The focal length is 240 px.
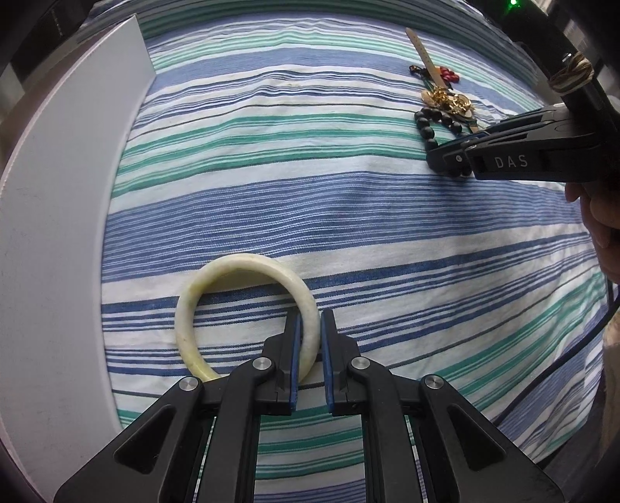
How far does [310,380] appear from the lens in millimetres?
114

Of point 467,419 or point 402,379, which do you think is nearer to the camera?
point 467,419

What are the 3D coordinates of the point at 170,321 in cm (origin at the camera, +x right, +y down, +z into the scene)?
(-7.8, 3.7, 11.6)

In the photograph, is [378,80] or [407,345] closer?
[407,345]

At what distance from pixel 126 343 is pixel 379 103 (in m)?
0.271

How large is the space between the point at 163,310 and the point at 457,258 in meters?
0.189

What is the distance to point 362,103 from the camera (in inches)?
6.90

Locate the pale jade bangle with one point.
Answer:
(217, 279)

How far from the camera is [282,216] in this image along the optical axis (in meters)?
0.139

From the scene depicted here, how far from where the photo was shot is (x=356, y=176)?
0.151 metres

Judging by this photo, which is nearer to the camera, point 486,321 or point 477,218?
point 486,321

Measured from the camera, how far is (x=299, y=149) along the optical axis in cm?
15.4

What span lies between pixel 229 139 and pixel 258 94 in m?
0.058

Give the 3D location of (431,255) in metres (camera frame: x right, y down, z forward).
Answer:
(0.080, 0.000, 0.141)

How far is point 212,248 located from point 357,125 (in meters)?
0.143

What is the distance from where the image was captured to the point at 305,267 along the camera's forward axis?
0.131 m

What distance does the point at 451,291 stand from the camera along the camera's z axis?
0.135m

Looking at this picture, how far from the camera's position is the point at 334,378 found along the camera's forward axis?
0.234 feet
